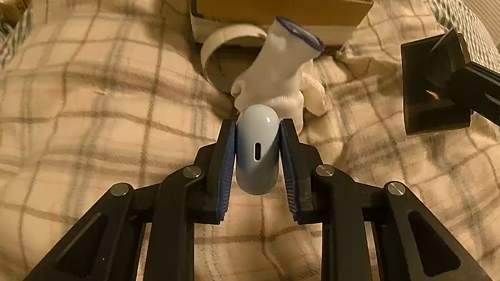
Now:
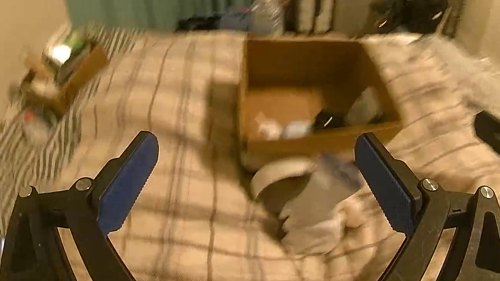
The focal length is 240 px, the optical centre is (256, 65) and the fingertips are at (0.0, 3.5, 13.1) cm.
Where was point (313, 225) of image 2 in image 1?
[268, 101]
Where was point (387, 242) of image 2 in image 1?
[355, 138]
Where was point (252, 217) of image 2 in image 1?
[200, 93]
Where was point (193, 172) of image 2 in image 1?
[138, 41]
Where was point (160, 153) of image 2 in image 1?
[105, 23]
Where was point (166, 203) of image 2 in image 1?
[103, 69]
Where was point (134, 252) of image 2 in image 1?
[63, 130]
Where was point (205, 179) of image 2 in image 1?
[150, 47]
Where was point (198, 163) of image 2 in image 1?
[145, 35]
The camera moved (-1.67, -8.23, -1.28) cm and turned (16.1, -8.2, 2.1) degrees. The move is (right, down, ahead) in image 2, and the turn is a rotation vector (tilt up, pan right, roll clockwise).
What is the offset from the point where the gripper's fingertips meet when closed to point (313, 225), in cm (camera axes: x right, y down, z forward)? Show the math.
Same point in image 1: (268, 101)
Lens distortion: too large to triangulate
Depth ≈ 21.3 cm
Right of the camera ≈ 6.3 cm
Down from the camera ≈ 17.4 cm
From the fingertips = (right, down, depth) - fingertips = (6.3, 17.4, 21.3) - (0.0, 3.5, 13.1) = (6.3, 13.9, 8.2) cm
Between the fingers? no
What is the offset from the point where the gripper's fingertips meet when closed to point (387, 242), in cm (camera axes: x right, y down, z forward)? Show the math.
Same point in image 1: (355, 138)
Lens distortion: too large to triangulate
Depth ≈ 19.2 cm
Right of the camera ≈ 15.5 cm
Down from the camera ≈ 20.9 cm
From the fingertips = (right, down, depth) - fingertips = (15.5, 20.9, 19.2) - (0.0, 3.5, 13.1) = (15.5, 17.4, 6.1) cm
Between the fingers? no
